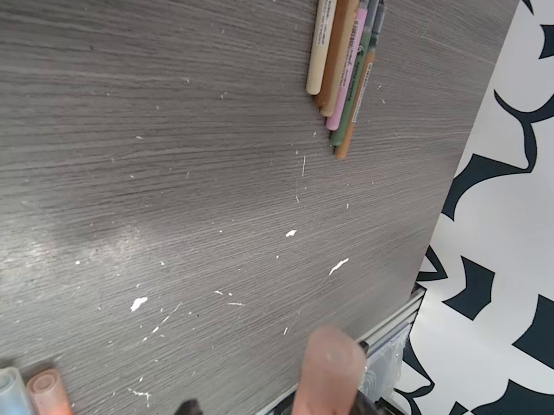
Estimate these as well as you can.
Query: What's the distance to the surface at (539, 102) from the camera position? I need it in inches.
Result: ~21.0 inches
Query: Which is nearer to us in this shot, the surface at (515, 63) or the surface at (383, 414)?
Result: the surface at (383, 414)
Query: What's the distance from my viewpoint to the surface at (350, 403)? I need it in inches.
Result: ~3.4 inches
Query: Give me the direct distance from the surface at (350, 403) to the surface at (515, 63). I need it in inches.
Result: ~24.6 inches
Query: Tell me the depth offset from the surface at (217, 155) to the surface at (364, 61). I need it in inches.
Result: ~2.2 inches
Query: Give me the range from the camera to the surface at (216, 115). I need it in inches.
Result: ~8.1 inches
